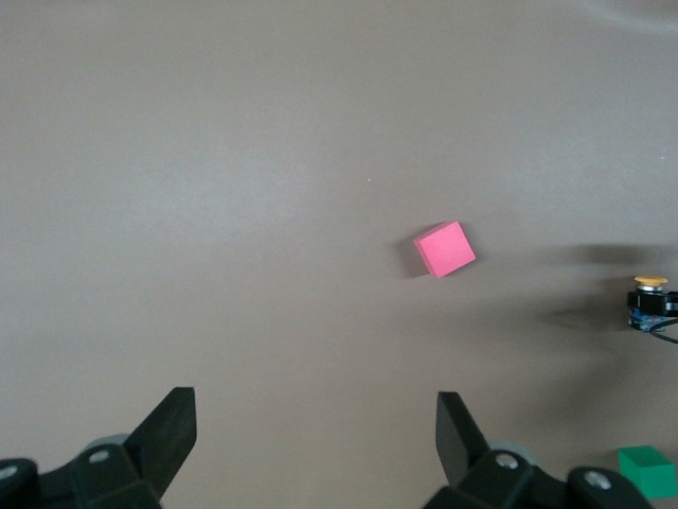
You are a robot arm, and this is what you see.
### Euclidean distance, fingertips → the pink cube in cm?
43.9 cm

